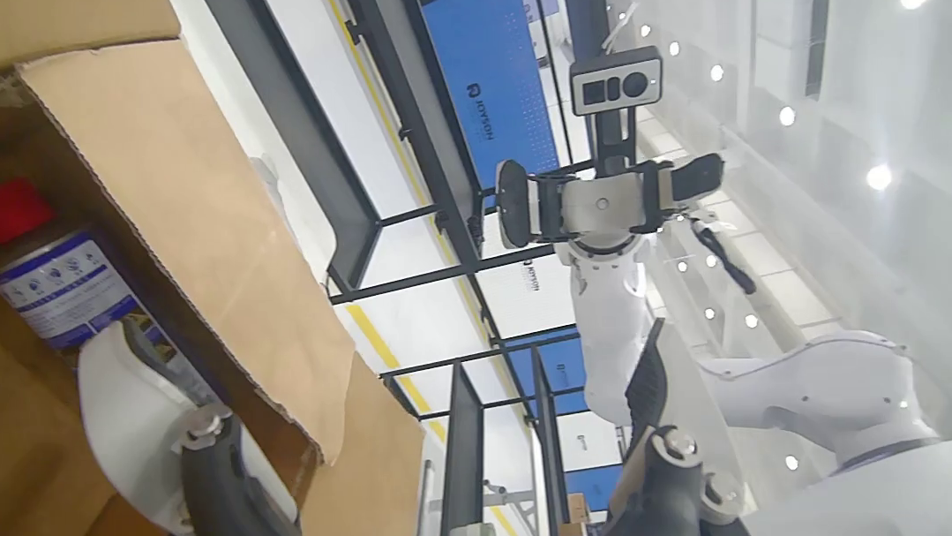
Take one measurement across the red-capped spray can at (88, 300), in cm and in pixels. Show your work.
Physical size: about 5.8 cm
Edges: (41, 337), (121, 276)
Apparent size = sqrt((121 - 41)^2 + (337 - 276)^2) = 101 px
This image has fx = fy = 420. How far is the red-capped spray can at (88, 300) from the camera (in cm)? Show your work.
Depth = focal length * physical size / apparent size = 420 * 5.8 / 101 = 24.1 cm
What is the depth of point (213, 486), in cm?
6.8
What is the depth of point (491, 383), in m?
3.811
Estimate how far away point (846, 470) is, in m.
0.374
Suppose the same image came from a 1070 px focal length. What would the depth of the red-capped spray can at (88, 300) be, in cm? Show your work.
Depth = focal length * physical size / apparent size = 1070 * 5.8 / 101 = 61.4 cm
